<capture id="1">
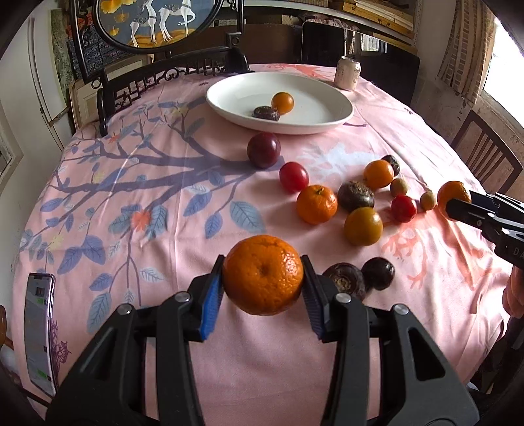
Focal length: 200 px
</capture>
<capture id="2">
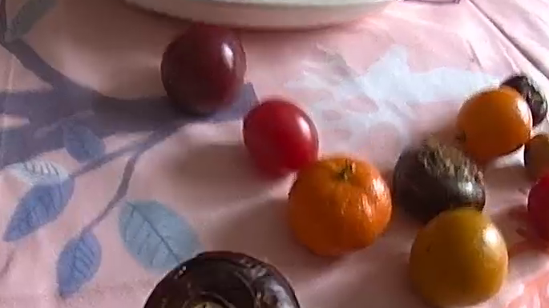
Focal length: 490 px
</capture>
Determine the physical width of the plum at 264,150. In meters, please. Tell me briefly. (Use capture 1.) About 0.038 meters, judging by the image.
